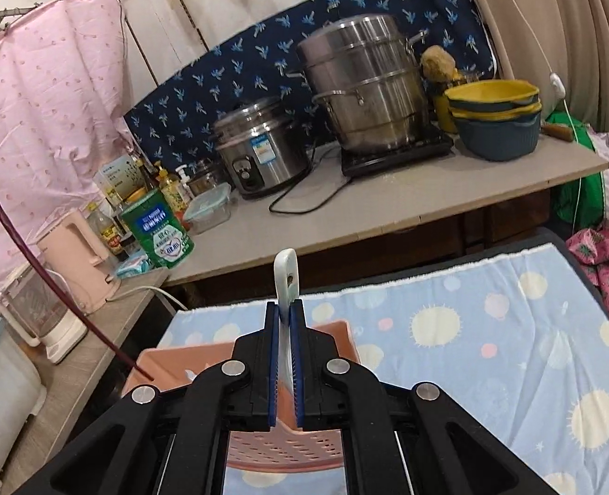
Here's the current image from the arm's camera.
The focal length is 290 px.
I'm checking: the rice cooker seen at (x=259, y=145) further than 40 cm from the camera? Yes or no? Yes.
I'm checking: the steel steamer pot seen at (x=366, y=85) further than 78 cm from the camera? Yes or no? No.
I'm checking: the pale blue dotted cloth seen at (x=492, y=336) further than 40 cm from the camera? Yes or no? No.
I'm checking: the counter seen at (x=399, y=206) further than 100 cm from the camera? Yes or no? No.
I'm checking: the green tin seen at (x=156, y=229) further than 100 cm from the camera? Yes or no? No.
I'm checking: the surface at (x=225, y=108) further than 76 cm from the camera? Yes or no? Yes.
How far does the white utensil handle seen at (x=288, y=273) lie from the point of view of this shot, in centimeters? 10.9 cm.
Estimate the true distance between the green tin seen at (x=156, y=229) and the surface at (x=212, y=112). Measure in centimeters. 58.0 cm.
